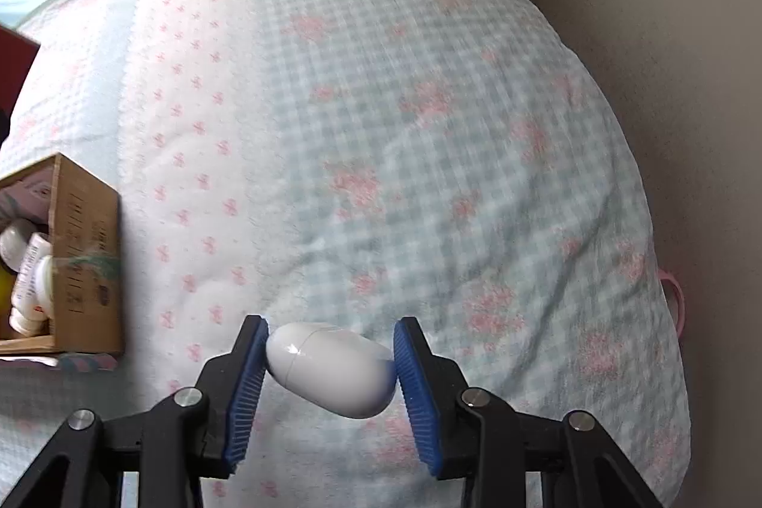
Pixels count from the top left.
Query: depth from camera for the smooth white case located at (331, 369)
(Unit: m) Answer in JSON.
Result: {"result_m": 0.093}
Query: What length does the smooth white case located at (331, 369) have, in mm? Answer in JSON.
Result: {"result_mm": 39}
